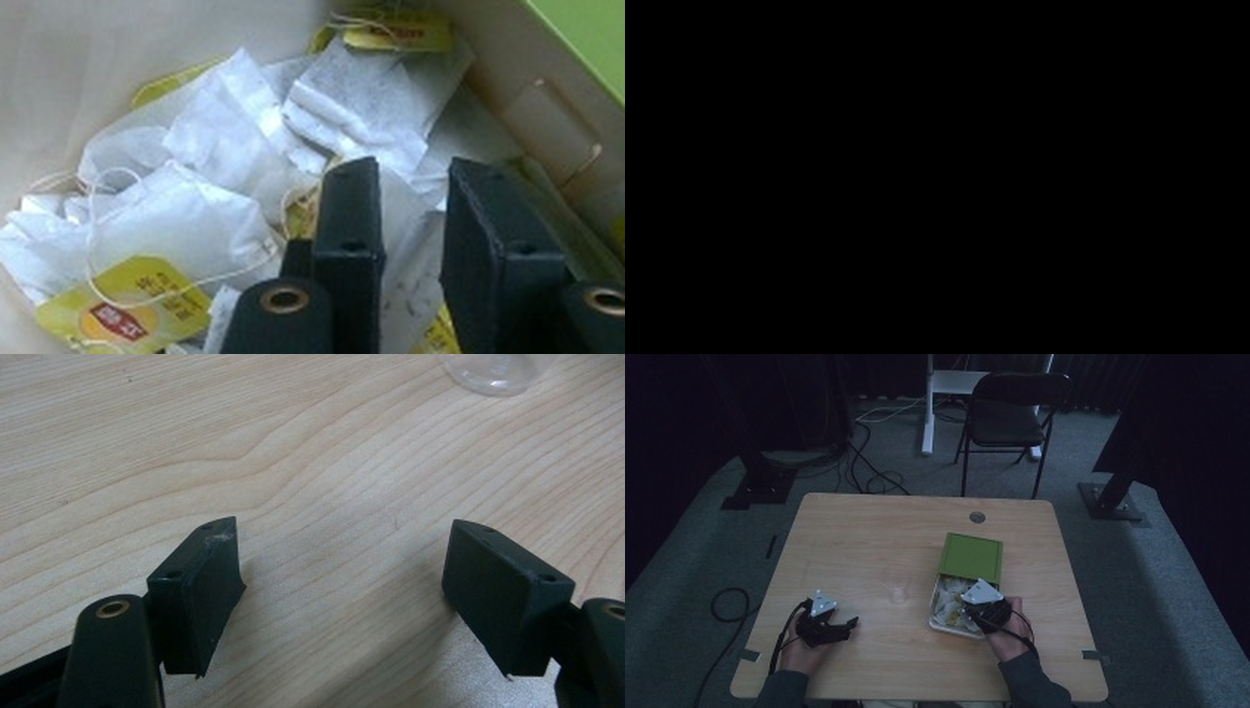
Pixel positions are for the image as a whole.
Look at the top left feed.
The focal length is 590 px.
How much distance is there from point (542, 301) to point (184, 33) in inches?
4.09

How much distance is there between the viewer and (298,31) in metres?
0.16

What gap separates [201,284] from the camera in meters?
0.13

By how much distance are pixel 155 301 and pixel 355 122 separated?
61mm

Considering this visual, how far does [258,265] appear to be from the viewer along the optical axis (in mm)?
125

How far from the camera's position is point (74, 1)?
0.12 m

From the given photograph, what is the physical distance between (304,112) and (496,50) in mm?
58

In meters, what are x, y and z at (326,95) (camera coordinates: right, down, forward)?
(0.004, -0.020, 0.145)

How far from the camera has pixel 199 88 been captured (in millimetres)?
144

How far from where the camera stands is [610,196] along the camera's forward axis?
5.82 inches

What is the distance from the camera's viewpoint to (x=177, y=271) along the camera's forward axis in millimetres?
126

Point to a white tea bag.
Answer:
[409, 293]

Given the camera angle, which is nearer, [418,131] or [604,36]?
[604,36]

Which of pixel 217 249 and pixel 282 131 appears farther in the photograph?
pixel 282 131

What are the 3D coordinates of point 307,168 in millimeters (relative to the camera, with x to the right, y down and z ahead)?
(-1, -2, 148)

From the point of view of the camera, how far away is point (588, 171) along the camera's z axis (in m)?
0.15

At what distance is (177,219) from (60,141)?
0.151 ft

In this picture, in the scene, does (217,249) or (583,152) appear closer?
(217,249)
